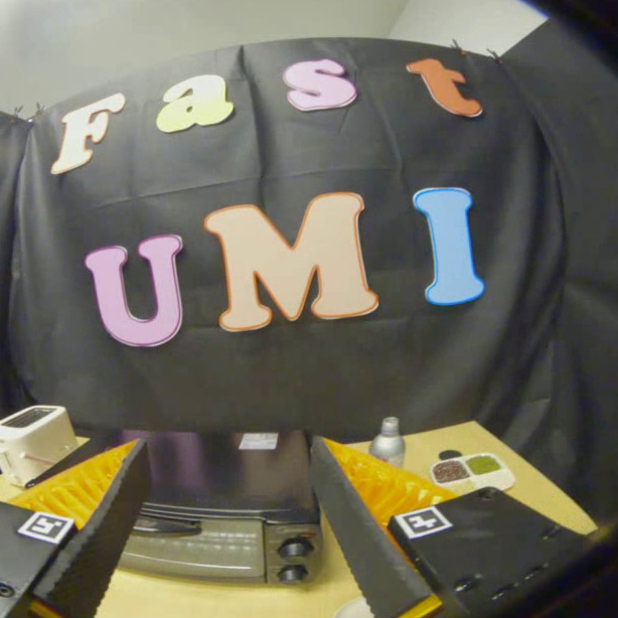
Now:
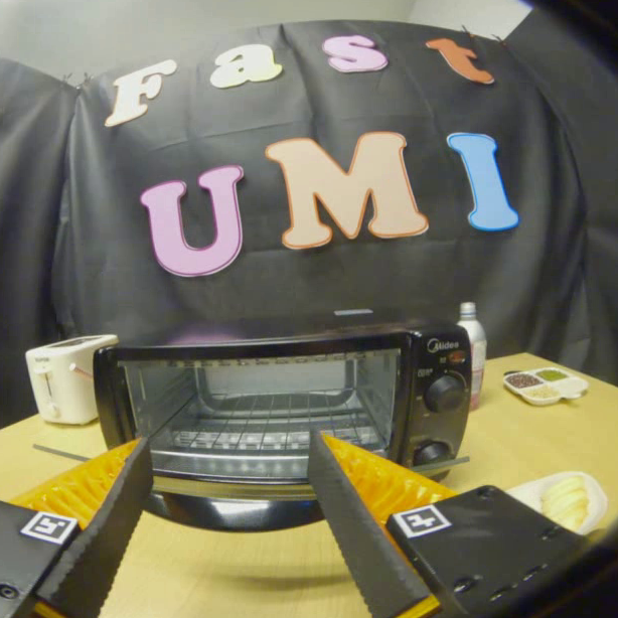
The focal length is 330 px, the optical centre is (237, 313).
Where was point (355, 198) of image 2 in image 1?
[299, 276]
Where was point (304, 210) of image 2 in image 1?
[243, 290]
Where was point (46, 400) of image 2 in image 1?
[8, 470]
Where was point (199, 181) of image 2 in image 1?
[139, 250]
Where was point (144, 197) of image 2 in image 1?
[88, 261]
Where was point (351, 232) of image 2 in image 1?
[292, 313]
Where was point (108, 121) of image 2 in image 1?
[54, 167]
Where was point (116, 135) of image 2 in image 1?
[62, 185]
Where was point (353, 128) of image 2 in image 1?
[306, 187]
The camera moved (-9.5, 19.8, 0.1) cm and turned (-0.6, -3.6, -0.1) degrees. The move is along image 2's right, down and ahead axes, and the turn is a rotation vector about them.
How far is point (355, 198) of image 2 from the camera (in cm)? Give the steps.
In image 1: (299, 276)
Lens distortion: too large to triangulate
Estimated depth ≈ 67.5 cm
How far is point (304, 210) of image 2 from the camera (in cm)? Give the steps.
In image 1: (243, 290)
Lens distortion: too large to triangulate
Estimated depth ≈ 71.2 cm
